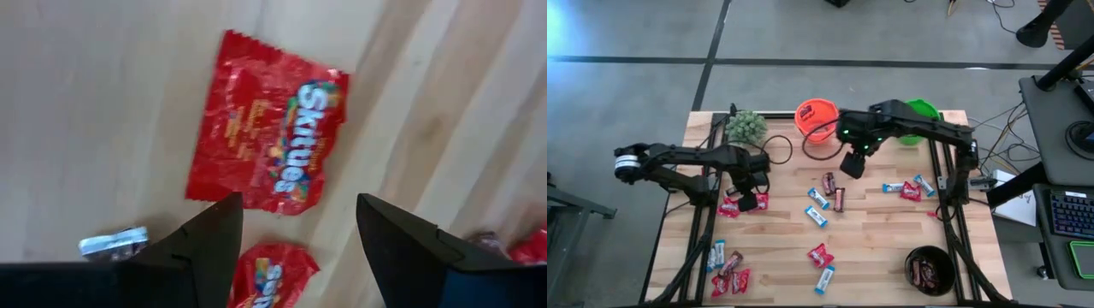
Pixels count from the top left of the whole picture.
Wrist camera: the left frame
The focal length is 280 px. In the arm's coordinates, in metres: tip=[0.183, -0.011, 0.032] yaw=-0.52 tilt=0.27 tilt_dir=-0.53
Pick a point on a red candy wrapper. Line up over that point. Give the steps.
Red candy wrapper: at (266, 136)
Where the gripper would land: (276, 170)
Error right in the image ≈ -0.005 m
Error up in the image ≈ 0.018 m
Image right, in the arm's axes = (cos(yaw), sin(yaw)) = (cos(-0.52), sin(-0.52)) = (0.868, -0.497)
Image up, in the arm's axes = (-sin(yaw), cos(yaw)) = (0.497, 0.868)
Move = error right · image right + error up · image up = -0.005 · (0.868, -0.497) + 0.018 · (0.497, 0.868) = (0.005, 0.018) m
Goal = tip + move = (0.183, -0.011) + (0.005, 0.018) = (0.188, 0.007) m
Distance to move = √(0.005² + 0.018²) = 0.019 m
Lined up already (within 0.02 m)? 0.019 < 0.02, so yes
